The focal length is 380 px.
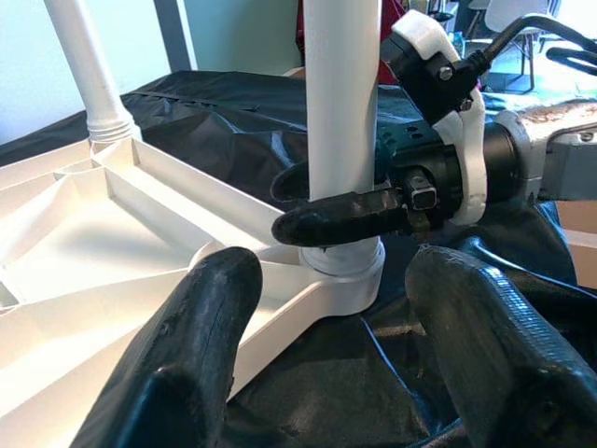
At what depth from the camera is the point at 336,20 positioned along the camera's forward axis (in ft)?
0.54

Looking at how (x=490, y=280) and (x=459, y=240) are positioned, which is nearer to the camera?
(x=490, y=280)

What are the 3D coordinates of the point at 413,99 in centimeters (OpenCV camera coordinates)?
(5.3, -6.0, 18.0)

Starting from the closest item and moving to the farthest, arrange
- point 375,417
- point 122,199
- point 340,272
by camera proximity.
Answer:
1. point 375,417
2. point 340,272
3. point 122,199

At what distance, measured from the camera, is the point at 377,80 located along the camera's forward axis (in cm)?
18.6

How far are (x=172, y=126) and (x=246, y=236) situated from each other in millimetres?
250

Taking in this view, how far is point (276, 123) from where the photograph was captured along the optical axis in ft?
1.63

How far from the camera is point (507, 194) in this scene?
216 millimetres

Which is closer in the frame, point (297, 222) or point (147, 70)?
point (297, 222)

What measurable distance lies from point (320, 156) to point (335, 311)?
96 millimetres

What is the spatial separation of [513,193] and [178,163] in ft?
0.90

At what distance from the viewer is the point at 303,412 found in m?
0.19

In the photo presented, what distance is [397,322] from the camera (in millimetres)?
230

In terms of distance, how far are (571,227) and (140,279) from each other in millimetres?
306

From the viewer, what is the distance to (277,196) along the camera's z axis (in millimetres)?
261

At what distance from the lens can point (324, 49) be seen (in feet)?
0.57

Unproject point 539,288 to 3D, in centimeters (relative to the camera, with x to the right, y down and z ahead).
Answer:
(14.3, 3.8, 22.7)

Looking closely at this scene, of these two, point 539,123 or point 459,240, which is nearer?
point 539,123

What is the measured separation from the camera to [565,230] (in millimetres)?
279

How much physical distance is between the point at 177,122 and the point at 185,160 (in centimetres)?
9.6

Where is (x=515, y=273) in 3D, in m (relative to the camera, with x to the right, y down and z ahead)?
(0.136, 0.031, 0.240)

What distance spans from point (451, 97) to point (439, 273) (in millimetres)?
119

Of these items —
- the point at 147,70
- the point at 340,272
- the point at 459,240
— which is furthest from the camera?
the point at 147,70
